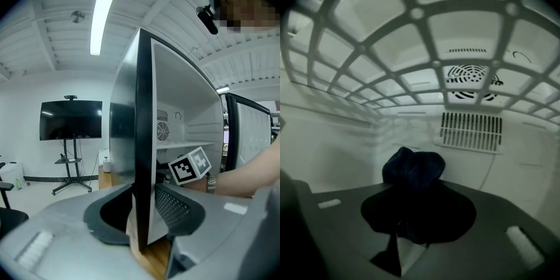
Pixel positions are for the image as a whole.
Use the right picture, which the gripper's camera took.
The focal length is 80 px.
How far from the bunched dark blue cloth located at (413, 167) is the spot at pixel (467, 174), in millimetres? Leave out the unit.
77

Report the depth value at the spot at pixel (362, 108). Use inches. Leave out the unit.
5.0

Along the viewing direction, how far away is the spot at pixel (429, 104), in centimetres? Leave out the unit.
10.2

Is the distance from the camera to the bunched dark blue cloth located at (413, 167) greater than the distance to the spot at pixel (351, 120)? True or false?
false

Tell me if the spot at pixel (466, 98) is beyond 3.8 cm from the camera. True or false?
true

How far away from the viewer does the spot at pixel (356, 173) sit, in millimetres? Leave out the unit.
127

